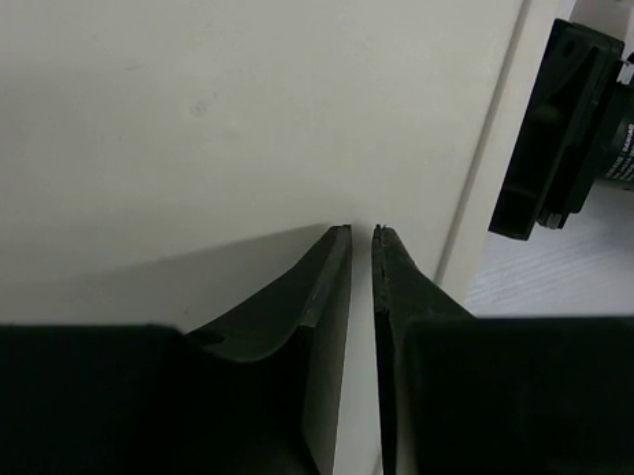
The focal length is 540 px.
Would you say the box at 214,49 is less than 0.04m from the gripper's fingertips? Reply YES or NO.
NO
